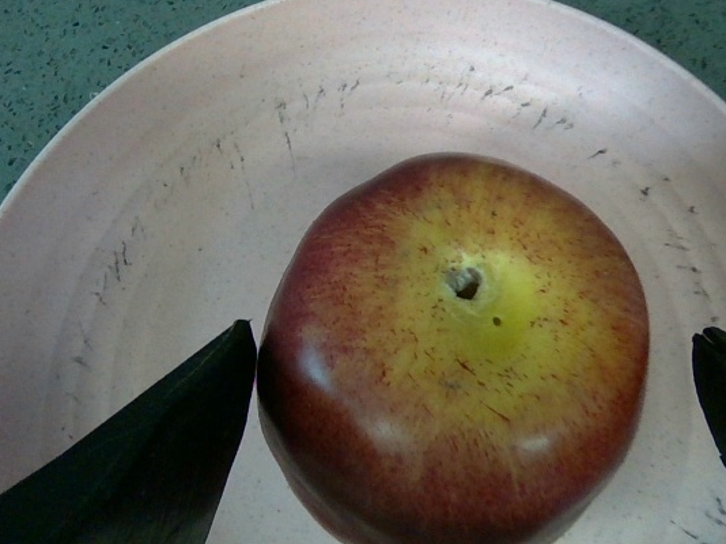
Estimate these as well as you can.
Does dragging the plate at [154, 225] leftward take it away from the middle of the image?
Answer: yes
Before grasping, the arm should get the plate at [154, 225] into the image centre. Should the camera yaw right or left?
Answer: left
